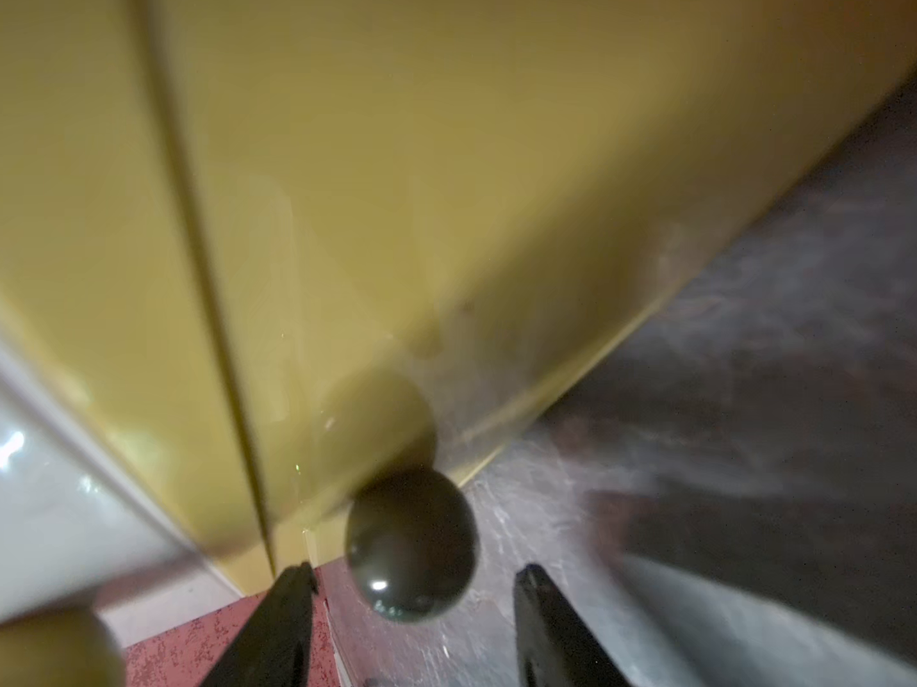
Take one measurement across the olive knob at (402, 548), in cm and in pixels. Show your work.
Real size ≈ 2.6 cm
Opposite edges: (349, 568), (475, 523)
Size in pixels = √((475 - 349)² + (568 - 523)²) = 134 px
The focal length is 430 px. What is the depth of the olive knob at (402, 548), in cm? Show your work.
Distance = focal length × real size / size in pixels = 430 × 2.6 / 134 = 8.3 cm
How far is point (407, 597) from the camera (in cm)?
8.2
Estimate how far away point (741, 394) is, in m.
0.061
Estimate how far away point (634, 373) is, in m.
0.077
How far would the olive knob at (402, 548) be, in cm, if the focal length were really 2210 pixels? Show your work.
Distance = focal length × real size / size in pixels = 2210 × 2.6 / 134 = 42.9 cm
